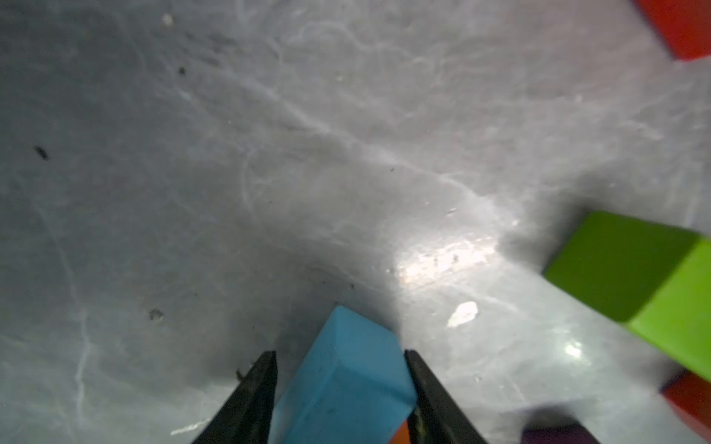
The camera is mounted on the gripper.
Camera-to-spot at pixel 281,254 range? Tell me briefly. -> The camera is 3.6 in from the spot at pixel 281,254.
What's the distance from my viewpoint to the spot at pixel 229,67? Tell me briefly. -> It's roughly 3.0 in from the lens.
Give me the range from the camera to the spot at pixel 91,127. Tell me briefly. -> Around 3.1 in.
